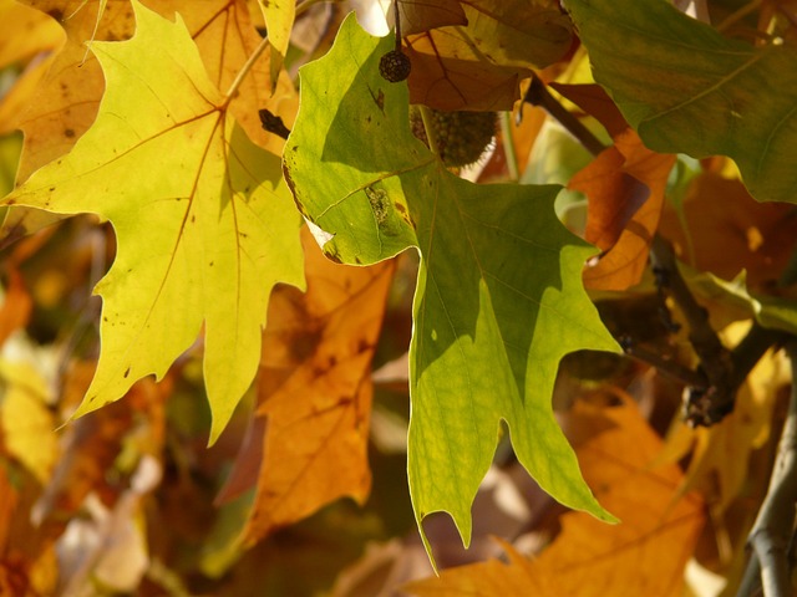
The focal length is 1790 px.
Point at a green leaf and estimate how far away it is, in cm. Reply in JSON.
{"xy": [460, 285], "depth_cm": 50.9}
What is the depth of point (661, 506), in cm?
70.2
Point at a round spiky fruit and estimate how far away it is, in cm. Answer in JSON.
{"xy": [457, 133], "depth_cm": 56.8}
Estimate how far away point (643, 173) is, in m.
0.553
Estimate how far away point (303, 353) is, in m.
0.661
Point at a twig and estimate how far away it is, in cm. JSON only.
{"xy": [702, 337], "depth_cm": 58.6}
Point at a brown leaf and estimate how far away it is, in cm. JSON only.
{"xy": [318, 391], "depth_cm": 66.8}
